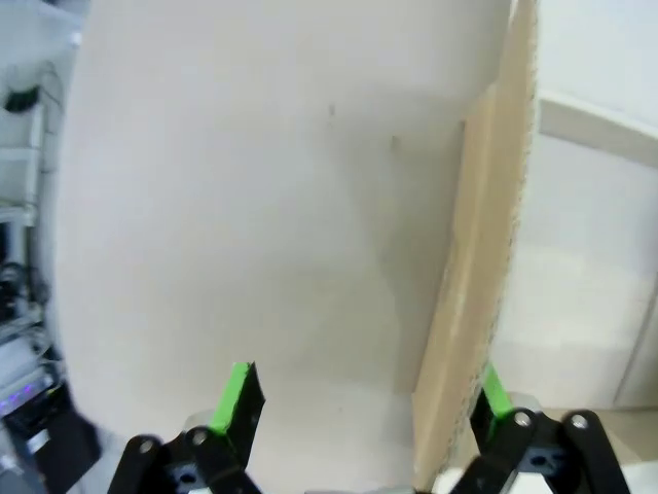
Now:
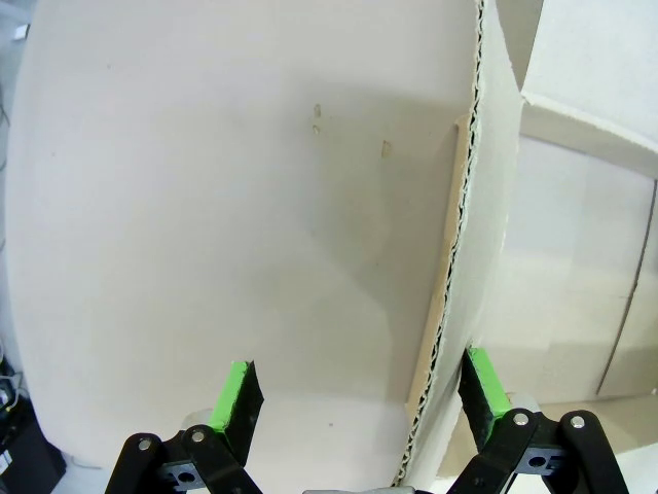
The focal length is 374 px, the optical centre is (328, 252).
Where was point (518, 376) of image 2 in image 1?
[529, 375]
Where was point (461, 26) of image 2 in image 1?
[468, 26]
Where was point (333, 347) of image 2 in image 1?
[344, 332]
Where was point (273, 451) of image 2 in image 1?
[286, 432]
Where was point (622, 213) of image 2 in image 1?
[640, 212]
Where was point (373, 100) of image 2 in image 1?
[383, 99]
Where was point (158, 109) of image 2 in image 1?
[191, 109]
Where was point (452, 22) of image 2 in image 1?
[460, 23]
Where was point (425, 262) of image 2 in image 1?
[433, 254]
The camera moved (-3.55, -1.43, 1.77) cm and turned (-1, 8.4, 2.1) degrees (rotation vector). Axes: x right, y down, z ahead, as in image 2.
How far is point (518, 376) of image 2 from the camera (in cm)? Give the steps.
In image 1: (529, 375)
Lens distortion: too large to triangulate
Depth by eye ≈ 31.1 cm
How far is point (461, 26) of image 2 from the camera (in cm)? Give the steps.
In image 1: (468, 26)
Lens distortion: too large to triangulate
Depth by eye ≈ 24.6 cm
